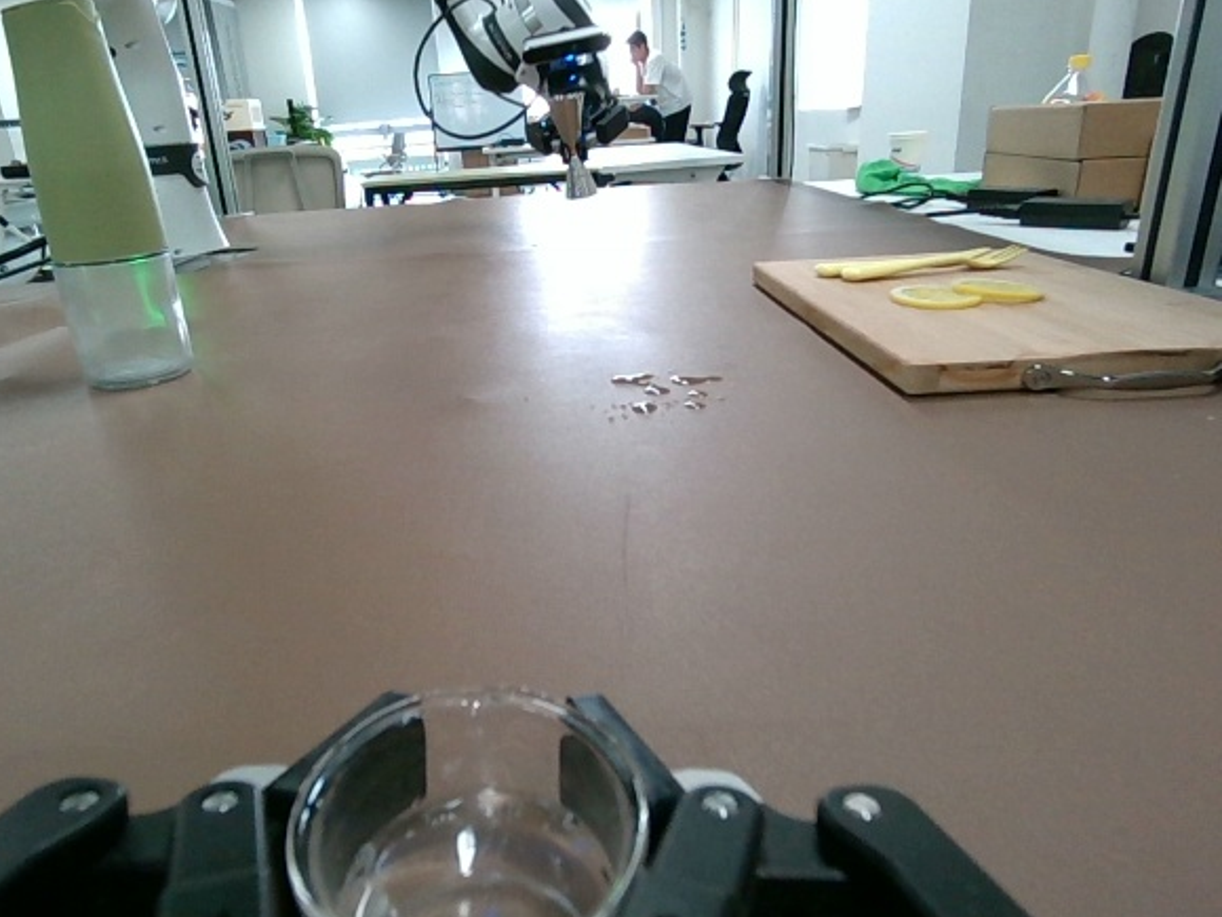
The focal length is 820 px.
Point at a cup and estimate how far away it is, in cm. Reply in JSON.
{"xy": [466, 812], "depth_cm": 14.2}
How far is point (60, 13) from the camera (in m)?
0.471
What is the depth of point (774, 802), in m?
0.184
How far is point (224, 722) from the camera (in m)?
0.221
